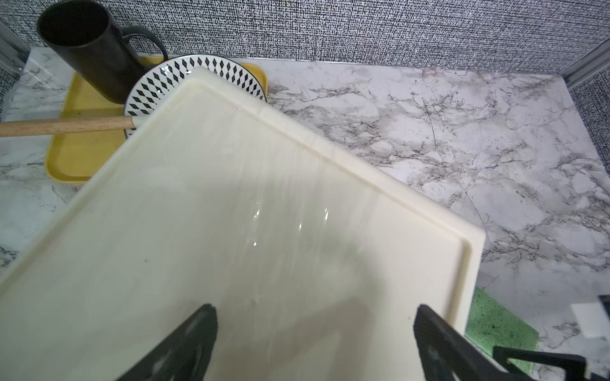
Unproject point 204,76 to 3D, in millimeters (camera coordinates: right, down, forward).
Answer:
(-64, -66, 128)

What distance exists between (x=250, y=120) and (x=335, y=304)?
0.10 meters

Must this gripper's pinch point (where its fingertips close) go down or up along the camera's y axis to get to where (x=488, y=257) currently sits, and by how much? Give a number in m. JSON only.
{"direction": "down", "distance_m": 0.047}

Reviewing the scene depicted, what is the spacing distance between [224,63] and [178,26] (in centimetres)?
12.2

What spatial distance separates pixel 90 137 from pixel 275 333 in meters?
0.41

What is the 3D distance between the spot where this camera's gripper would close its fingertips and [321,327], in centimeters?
0.9

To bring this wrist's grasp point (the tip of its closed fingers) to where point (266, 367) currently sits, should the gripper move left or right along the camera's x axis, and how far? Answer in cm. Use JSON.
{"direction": "left", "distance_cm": 1.9}

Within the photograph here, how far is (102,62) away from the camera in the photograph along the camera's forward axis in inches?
11.03

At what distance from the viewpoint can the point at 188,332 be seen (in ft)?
0.27

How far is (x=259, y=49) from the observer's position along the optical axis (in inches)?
16.22

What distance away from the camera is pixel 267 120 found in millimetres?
125

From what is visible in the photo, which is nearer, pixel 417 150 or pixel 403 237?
pixel 403 237

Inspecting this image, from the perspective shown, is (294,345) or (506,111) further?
(506,111)

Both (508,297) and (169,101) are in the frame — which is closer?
(169,101)

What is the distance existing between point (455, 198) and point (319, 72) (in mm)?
330

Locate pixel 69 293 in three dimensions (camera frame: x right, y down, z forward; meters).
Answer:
(-0.098, 0.038, 0.086)

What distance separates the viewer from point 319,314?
0.326 feet

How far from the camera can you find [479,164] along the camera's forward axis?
0.40 metres

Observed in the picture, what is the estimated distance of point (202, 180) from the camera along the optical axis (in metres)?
0.11

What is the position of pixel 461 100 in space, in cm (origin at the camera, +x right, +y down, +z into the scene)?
(30.8, -18.2, 44.0)

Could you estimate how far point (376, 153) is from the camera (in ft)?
1.24

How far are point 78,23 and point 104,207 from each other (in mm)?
365

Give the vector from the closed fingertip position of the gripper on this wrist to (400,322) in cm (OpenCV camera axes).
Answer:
(4.3, 0.8, 0.8)

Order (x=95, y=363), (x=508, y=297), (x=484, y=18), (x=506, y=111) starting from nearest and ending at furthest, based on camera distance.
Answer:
(x=95, y=363)
(x=508, y=297)
(x=484, y=18)
(x=506, y=111)

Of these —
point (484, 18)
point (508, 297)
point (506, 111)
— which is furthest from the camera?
point (506, 111)

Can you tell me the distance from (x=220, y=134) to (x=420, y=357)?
0.14 m

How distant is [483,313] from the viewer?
0.32 metres
